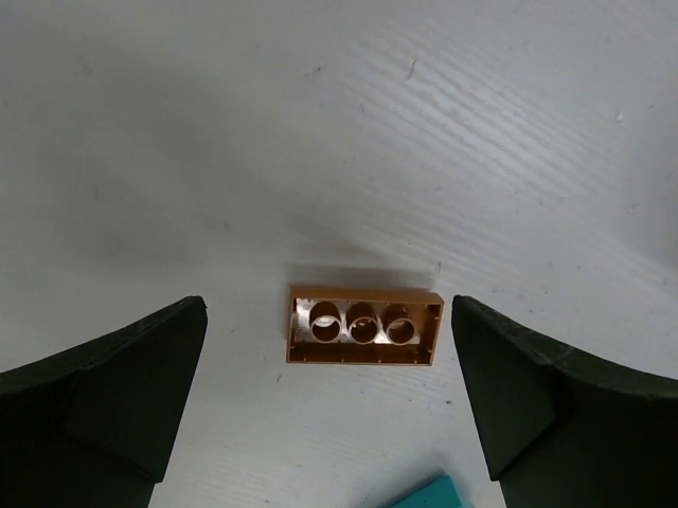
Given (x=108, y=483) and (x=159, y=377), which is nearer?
(x=108, y=483)

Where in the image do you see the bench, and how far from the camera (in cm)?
(318,127), 15.5 cm

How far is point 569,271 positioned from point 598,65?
0.086m

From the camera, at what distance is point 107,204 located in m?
0.156

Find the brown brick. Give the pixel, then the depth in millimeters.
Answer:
[364, 326], 181 millimeters

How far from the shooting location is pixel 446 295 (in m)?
0.185

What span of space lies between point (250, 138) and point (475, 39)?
9.0cm

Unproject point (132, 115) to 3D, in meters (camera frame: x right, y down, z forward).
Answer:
(-0.075, -0.052, 0.147)

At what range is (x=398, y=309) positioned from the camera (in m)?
0.180

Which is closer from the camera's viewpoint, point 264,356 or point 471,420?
point 264,356

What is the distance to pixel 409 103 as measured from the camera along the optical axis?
156mm

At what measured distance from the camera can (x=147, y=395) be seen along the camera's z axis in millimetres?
108

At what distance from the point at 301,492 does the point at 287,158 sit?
0.170 meters

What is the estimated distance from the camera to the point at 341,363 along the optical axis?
0.593 ft

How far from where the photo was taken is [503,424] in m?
0.103

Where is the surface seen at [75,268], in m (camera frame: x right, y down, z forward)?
(-0.106, 0.003, 0.163)

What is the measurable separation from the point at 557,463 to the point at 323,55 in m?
0.140

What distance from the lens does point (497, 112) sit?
160 millimetres

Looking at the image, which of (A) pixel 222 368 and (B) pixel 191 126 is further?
(A) pixel 222 368
